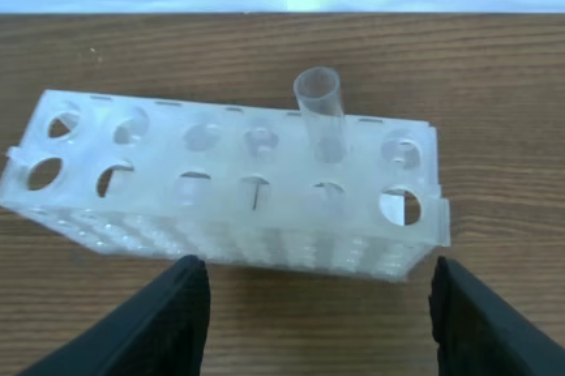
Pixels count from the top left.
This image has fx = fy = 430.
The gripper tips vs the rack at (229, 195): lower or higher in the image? The gripper tips are lower in the image.
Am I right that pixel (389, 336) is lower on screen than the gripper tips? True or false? True.
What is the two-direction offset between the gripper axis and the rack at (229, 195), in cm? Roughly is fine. It's 4 cm left and 3 cm down.
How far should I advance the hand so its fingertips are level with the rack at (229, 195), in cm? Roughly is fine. 8 cm in the pointing direction.
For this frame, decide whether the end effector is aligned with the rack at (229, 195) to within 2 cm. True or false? false
